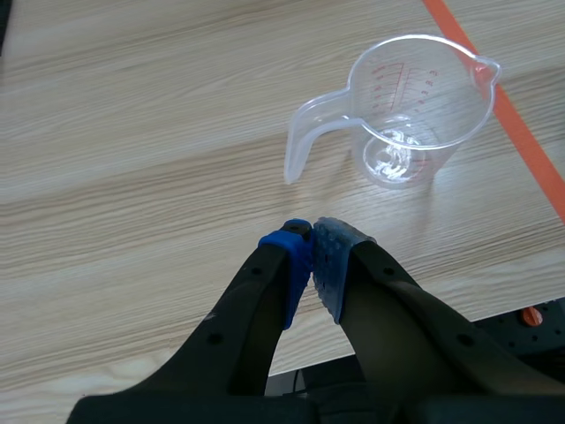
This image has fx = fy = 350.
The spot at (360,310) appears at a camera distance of 88 mm.
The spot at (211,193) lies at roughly 309 mm from the camera.
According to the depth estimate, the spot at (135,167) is 328 mm from the camera.
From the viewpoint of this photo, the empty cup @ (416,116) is 309 mm away.
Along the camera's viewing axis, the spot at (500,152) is 299 mm out.
